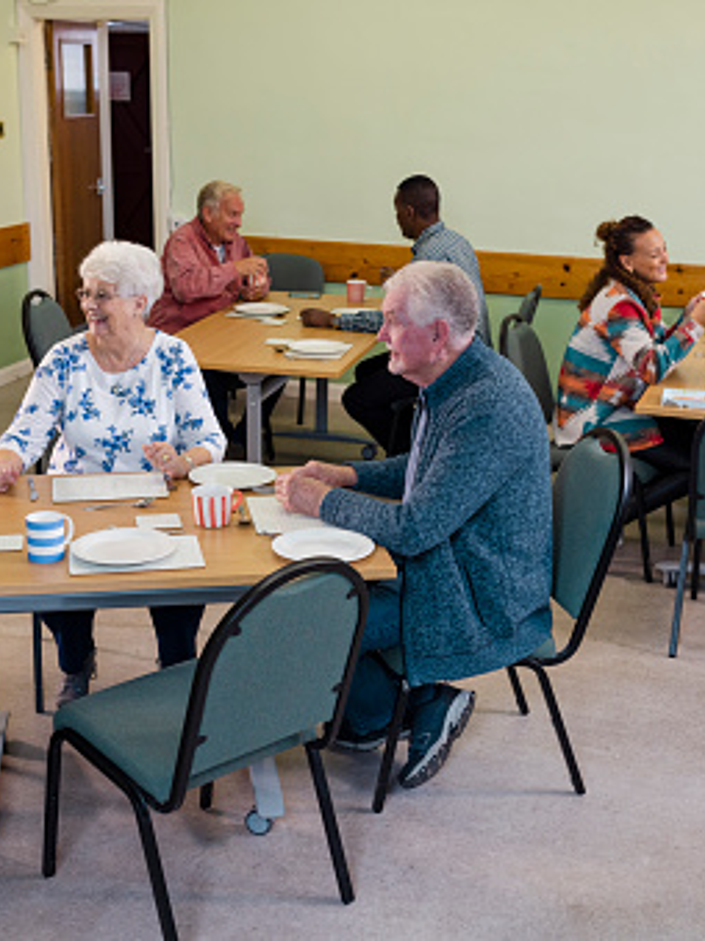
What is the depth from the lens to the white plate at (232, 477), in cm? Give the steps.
Opposite edges: (191, 470), (275, 479)
Real size across the line of sight ≈ 21.1 cm
Size in pixels = √((275 − 191)² + (479 − 470)²) = 84 px
Focal length ≈ 1260 px
Depth = focal length × real size / size in pixels = 1260 × 21.1 / 84 = 316.5 cm
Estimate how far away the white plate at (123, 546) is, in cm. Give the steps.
Opposite edges: (70, 546), (176, 546)
Real size across the line of sight ≈ 22.2 cm
Size in pixels = 176 − 70 = 106 px
Depth = focal length × real size / size in pixels = 1260 × 22.2 / 106 = 263.9 cm
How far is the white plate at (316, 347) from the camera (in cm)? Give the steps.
Opposite edges: (288, 349), (351, 347)
Real size across the line of sight ≈ 24.7 cm
Size in pixels = √((351 − 288)² + (349 − 347)²) = 63 px
Depth = focal length × real size / size in pixels = 1260 × 24.7 / 63 = 494.0 cm
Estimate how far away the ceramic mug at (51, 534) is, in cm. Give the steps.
Opposite edges: (48, 510), (48, 564)
Real size across the line of sight ≈ 11.0 cm
Size in pixels = 564 − 510 = 54 px
Depth = focal length × real size / size in pixels = 1260 × 11.0 / 54 = 256.7 cm
